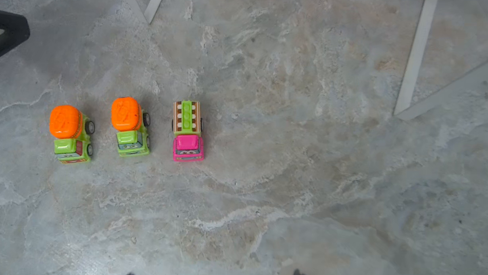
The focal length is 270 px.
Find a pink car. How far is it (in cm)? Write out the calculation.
Position in the image: (186, 144)
Endpoints: (173, 148), (202, 146)
Apparent size = sqrt((202 - 173)^2 + (148 - 146)^2) = 29 px
Physical size: about 2.7 cm
Depth = focal length * physical size / apparent size = 270 * 2.7 / 29 = 25.1 cm
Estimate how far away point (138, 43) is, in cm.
30.2
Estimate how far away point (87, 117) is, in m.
0.29
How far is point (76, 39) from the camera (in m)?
0.31
